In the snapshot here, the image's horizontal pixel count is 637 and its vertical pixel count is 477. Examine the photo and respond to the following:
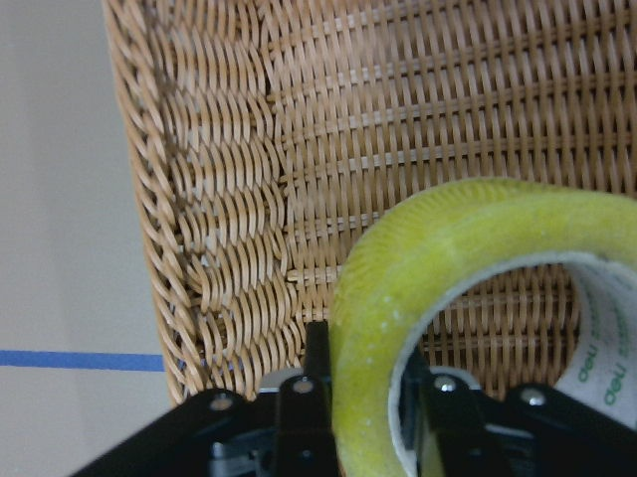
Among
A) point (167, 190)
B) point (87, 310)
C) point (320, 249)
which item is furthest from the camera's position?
point (87, 310)

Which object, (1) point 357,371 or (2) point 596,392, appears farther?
(2) point 596,392

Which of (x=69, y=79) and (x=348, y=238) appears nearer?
(x=348, y=238)

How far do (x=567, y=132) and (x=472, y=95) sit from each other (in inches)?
1.77

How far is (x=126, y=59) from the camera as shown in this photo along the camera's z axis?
0.577 ft

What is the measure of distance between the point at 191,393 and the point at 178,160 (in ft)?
0.351

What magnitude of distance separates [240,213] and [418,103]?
0.097m

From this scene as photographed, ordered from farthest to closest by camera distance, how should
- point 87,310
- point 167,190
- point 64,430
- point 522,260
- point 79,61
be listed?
point 64,430 → point 87,310 → point 79,61 → point 167,190 → point 522,260

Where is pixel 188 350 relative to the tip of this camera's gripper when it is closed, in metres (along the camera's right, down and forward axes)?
(-0.068, 0.008, 0.030)

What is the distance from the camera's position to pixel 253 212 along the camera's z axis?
0.222 meters

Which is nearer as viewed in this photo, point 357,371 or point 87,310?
point 357,371

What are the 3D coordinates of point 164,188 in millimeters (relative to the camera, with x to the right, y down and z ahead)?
(-63, -19, 182)

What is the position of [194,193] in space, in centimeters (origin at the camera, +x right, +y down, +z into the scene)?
(-5.6, -1.8, 19.6)

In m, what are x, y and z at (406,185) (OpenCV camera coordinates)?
(0.038, -0.025, 0.223)

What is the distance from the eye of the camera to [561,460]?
7.8 centimetres

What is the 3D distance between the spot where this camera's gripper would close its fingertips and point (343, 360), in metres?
0.027

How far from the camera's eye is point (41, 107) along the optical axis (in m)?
0.276

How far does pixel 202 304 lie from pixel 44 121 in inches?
6.79

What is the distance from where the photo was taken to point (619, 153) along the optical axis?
8.02 inches

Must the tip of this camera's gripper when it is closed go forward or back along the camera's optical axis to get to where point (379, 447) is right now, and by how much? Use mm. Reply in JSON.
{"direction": "back", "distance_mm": 23}

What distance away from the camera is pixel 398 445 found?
137mm

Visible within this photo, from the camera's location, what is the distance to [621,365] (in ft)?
0.612

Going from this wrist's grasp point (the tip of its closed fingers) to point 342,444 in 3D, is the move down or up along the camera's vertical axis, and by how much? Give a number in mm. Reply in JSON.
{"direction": "down", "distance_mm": 23}

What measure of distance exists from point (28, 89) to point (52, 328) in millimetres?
150

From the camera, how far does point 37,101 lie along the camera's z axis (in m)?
0.276

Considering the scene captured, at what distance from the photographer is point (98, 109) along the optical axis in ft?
0.883
